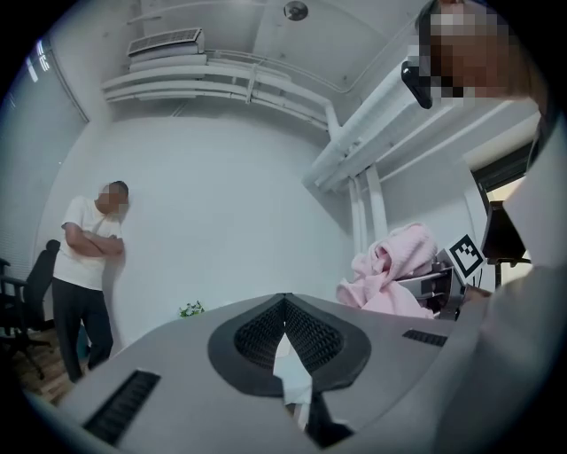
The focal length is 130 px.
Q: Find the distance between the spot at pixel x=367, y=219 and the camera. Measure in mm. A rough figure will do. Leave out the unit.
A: 890
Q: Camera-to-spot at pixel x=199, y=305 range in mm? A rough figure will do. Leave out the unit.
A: 657
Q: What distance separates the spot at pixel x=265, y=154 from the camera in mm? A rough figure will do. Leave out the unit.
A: 1048
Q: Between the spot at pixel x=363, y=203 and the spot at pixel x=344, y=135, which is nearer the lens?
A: spot at pixel x=344, y=135
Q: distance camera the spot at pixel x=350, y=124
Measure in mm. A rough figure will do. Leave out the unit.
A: 662
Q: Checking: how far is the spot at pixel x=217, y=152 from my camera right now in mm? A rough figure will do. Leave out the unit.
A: 913
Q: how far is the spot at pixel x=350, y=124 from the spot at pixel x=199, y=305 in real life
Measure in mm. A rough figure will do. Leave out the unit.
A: 1440
